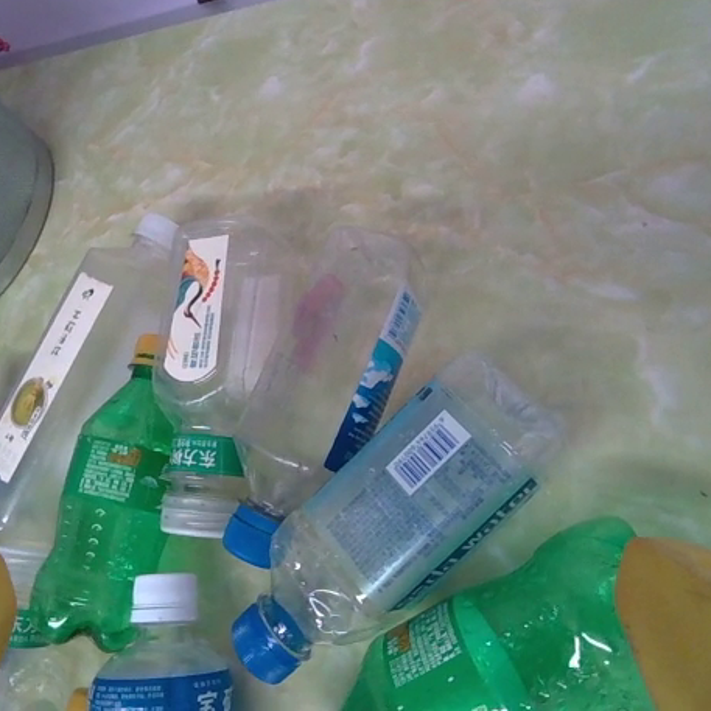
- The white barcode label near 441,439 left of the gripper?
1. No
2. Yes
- 1. No
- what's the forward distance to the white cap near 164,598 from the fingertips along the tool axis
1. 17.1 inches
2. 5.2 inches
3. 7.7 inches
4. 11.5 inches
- 2. 5.2 inches
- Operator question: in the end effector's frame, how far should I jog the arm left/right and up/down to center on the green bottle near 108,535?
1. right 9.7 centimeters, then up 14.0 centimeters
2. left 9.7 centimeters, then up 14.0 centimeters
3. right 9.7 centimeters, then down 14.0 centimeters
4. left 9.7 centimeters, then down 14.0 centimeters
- 4. left 9.7 centimeters, then down 14.0 centimeters
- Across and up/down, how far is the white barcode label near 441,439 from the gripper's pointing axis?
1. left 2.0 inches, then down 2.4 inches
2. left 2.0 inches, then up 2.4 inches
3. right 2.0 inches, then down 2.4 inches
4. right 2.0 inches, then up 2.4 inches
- 3. right 2.0 inches, then down 2.4 inches
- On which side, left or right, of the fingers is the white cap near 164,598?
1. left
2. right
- 1. left
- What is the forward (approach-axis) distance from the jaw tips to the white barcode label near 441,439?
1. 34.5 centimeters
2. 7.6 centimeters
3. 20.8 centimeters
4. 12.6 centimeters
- 4. 12.6 centimeters
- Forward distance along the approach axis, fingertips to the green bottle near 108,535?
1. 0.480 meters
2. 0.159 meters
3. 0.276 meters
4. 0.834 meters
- 2. 0.159 meters
